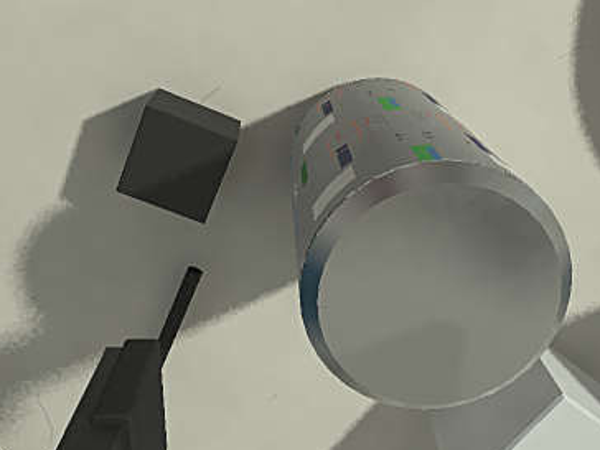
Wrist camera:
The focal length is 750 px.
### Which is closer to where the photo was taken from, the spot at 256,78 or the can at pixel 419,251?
the can at pixel 419,251

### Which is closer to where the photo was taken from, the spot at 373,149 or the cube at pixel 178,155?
the spot at 373,149

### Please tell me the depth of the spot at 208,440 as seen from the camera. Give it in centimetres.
33.3 centimetres

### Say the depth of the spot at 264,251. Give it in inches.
11.9 inches

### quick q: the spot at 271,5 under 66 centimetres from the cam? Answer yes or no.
yes

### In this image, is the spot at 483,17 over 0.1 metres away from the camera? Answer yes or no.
yes

